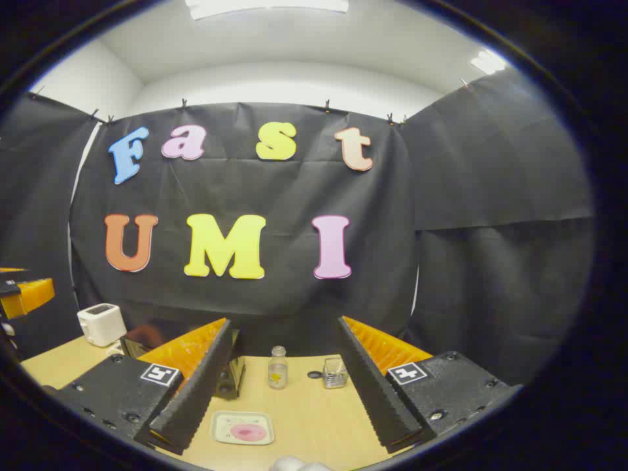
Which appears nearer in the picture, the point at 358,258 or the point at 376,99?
the point at 358,258

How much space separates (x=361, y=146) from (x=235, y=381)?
1280mm

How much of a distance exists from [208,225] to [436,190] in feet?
3.492

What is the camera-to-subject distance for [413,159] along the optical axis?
101.6cm

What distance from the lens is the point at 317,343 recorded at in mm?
839

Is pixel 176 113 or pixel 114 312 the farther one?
pixel 176 113

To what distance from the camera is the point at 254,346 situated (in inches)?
30.76

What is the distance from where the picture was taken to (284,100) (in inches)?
41.17

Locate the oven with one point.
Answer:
(226, 375)

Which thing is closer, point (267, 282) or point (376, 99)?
point (267, 282)

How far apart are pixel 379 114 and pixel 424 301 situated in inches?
50.80

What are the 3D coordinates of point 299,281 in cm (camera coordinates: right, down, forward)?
(-5.6, 22.1, 86.5)

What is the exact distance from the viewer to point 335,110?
1.088 meters

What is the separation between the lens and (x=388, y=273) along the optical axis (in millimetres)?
930

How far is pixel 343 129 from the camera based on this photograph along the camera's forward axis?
3.489 ft

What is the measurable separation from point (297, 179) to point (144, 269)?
852mm

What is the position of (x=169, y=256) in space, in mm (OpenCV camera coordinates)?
(-610, 102, 737)

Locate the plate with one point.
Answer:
(243,428)

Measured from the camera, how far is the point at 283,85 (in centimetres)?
108.2
